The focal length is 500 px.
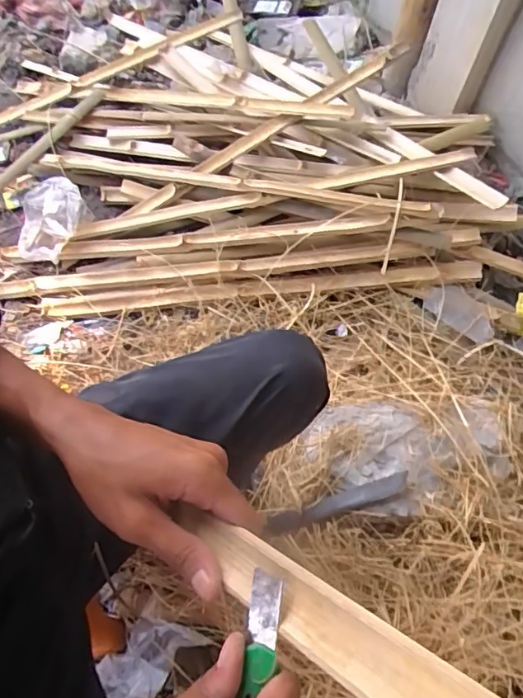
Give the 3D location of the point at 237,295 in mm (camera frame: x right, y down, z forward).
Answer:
(-47, -106, 1008)

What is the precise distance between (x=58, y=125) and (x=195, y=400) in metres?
0.92

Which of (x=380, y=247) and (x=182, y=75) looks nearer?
(x=380, y=247)

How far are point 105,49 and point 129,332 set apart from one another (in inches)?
29.56

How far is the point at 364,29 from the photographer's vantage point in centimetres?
137.1

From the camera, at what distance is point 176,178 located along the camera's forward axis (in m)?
1.08

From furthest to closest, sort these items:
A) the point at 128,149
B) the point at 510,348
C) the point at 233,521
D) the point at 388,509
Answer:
the point at 128,149
the point at 510,348
the point at 388,509
the point at 233,521

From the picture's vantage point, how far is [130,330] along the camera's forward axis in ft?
3.28

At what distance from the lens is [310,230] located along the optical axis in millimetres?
1034

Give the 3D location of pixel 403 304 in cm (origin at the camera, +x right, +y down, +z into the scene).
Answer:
(29.0, -9.0, 102.6)

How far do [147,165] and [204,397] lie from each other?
0.76m

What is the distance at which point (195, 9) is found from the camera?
4.607 feet

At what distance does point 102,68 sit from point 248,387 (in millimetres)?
1012

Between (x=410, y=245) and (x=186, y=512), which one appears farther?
(x=410, y=245)

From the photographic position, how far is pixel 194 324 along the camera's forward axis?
0.99 m

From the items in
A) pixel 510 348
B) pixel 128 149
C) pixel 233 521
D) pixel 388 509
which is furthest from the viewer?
pixel 128 149

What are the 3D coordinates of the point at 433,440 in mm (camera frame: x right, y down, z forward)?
(284, 151, 834)

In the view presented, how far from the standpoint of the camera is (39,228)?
102.0 cm

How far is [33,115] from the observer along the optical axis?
1.14 m

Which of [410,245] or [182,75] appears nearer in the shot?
[410,245]

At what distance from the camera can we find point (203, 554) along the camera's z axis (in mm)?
297

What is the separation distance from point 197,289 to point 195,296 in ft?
0.05

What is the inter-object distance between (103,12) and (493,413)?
1.40 meters
